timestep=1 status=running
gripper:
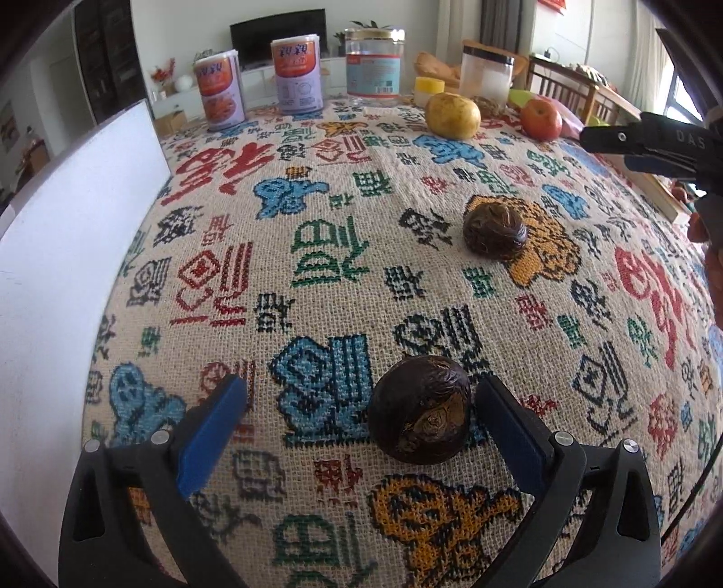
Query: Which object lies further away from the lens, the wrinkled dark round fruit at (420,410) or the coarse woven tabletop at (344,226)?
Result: coarse woven tabletop
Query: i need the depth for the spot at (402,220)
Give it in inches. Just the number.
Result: 6.8
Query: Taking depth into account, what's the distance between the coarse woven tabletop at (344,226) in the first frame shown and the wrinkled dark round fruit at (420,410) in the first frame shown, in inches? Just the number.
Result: 4.9
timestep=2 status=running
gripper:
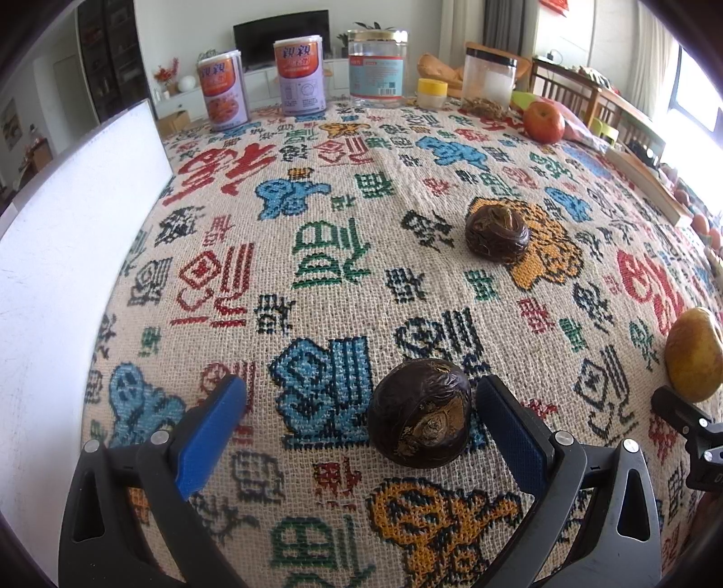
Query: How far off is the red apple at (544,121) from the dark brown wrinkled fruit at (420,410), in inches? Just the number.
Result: 16.2
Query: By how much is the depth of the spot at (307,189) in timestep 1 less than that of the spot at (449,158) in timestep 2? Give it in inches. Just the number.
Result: 1.4
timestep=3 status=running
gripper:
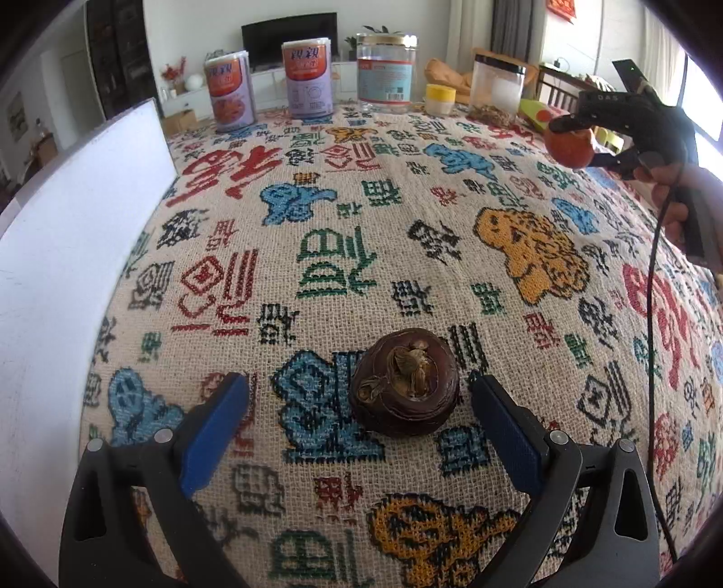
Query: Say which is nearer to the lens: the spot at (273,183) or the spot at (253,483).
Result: spot at (253,483)
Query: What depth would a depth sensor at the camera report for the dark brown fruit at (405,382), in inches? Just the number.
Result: 3.6
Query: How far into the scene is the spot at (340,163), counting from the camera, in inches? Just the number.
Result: 9.0
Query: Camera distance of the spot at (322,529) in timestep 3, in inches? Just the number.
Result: 3.0
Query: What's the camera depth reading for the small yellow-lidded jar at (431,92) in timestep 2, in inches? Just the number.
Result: 12.6
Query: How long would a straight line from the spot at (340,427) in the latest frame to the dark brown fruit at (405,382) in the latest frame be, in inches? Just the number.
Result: 1.3
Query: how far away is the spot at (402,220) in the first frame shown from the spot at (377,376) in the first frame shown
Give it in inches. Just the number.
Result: 4.1
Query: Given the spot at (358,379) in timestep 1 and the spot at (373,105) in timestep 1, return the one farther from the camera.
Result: spot at (373,105) in timestep 1
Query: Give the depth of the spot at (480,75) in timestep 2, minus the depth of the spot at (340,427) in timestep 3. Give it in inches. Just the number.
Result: 7.6
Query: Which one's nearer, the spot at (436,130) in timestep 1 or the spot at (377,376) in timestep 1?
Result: spot at (377,376) in timestep 1
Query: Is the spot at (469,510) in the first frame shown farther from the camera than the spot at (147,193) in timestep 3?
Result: No
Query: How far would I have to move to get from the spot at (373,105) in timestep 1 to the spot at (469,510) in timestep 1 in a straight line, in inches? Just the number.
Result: 17.3
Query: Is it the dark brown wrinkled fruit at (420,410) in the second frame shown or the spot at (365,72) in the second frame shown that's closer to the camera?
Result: dark brown wrinkled fruit at (420,410) in the second frame shown
